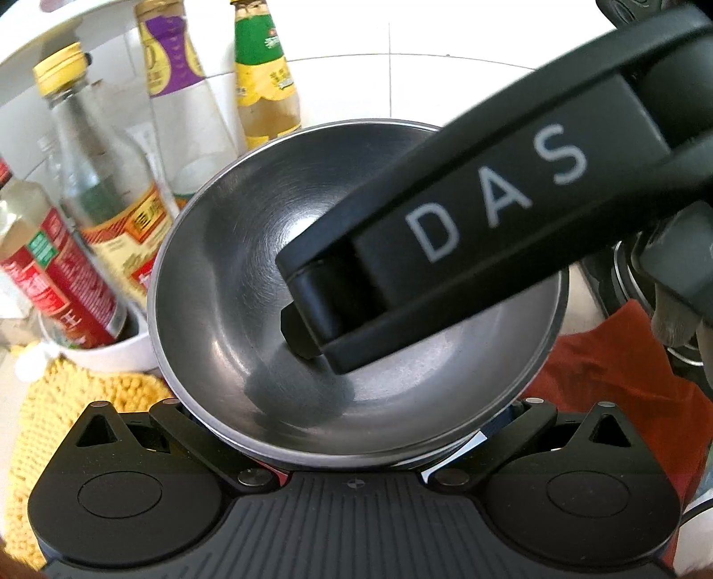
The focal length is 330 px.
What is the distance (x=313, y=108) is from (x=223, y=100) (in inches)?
5.15

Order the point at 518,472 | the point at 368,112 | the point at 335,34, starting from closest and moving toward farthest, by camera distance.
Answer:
the point at 518,472
the point at 335,34
the point at 368,112

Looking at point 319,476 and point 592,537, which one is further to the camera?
point 319,476

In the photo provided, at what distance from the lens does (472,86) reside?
379 millimetres

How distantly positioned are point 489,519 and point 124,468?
0.249 ft

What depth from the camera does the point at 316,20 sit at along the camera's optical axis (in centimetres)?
30.6

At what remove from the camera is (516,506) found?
48 mm

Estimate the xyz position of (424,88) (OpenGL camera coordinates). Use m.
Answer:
(0.094, 0.293, -0.388)

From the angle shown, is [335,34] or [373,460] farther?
[335,34]

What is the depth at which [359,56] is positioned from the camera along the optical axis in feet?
1.149

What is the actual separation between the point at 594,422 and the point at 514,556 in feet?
0.164

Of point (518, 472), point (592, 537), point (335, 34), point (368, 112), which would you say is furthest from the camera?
point (368, 112)

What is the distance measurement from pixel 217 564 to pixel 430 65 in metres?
0.496

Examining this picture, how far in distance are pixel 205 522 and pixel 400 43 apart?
0.480 m

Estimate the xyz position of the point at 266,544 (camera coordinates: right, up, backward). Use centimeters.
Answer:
(-1.5, -4.0, -4.2)

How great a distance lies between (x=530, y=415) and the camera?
0.259ft

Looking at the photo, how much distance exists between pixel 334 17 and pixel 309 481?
1.511 ft

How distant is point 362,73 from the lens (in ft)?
1.213

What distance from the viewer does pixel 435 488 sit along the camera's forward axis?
0.192 feet

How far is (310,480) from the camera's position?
60 millimetres

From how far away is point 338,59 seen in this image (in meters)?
0.352

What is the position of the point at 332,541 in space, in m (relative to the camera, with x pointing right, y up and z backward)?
(-0.004, -0.040, -0.044)
